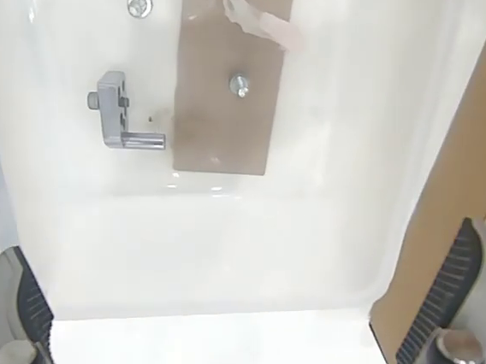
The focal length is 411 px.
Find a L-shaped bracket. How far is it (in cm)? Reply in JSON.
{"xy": [115, 111], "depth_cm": 23.5}
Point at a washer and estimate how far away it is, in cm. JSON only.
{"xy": [139, 3], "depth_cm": 21.5}
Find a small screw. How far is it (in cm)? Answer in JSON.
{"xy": [240, 84], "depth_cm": 24.1}
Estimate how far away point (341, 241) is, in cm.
32.3
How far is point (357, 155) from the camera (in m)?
0.280
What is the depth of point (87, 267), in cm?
31.3
